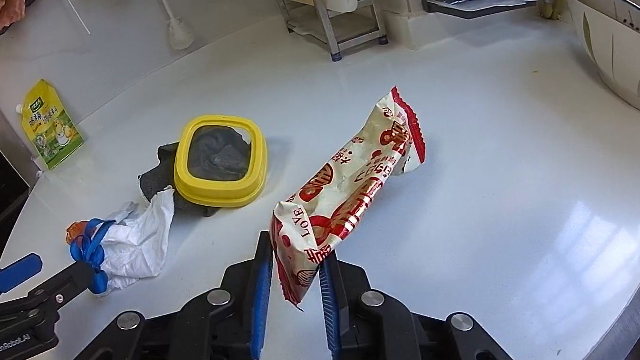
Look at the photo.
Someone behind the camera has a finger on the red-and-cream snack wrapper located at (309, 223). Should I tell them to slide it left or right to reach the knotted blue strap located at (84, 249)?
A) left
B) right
A
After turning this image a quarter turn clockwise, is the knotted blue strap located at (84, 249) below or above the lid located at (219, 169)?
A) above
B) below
A
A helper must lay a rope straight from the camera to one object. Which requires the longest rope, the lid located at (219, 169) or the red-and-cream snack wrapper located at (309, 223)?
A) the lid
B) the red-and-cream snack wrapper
A
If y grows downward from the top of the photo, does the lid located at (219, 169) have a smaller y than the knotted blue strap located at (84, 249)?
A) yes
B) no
A
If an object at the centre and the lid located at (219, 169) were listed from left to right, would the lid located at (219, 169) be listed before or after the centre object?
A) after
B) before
B
